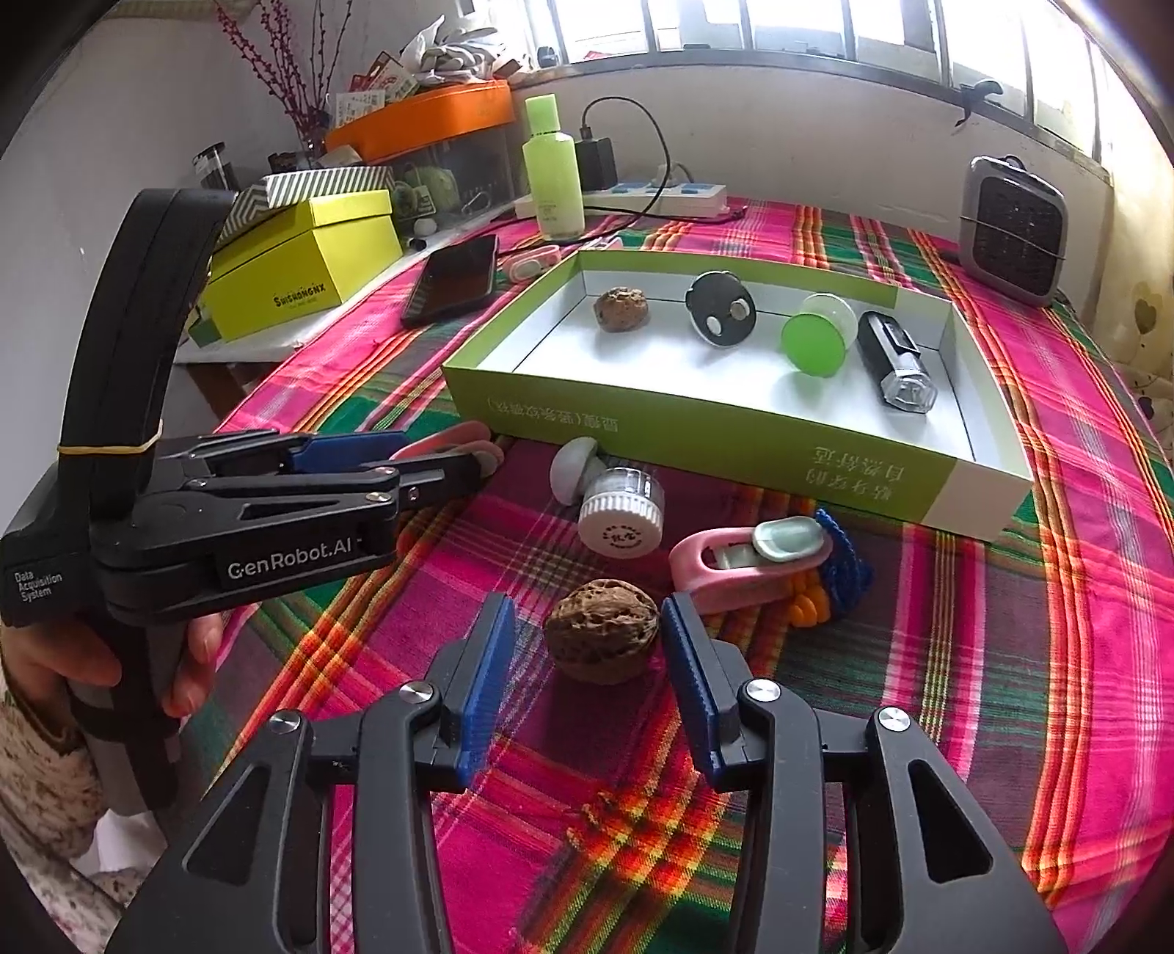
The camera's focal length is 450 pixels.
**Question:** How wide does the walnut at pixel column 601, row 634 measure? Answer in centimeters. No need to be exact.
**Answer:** 3 centimetres.

